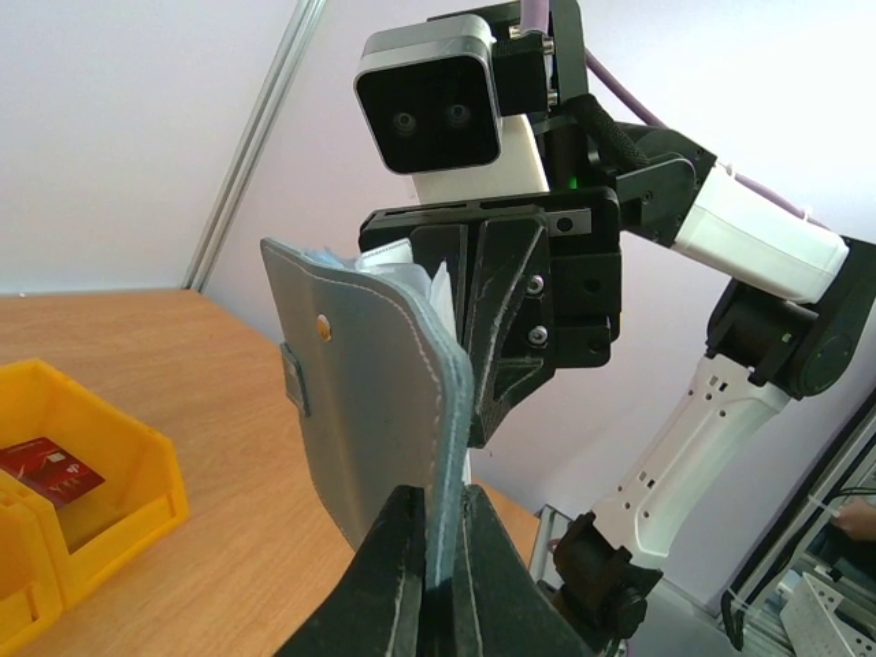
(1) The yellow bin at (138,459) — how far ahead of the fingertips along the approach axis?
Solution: 26.5 cm
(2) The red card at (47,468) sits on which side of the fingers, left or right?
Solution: left
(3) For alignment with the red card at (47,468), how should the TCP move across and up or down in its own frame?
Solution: 30.4 cm left, 20.8 cm down
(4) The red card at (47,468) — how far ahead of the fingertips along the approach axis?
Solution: 24.5 cm
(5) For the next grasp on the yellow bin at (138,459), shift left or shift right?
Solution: left
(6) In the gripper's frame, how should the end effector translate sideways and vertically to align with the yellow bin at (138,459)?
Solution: 24.4 cm left, 21.4 cm down
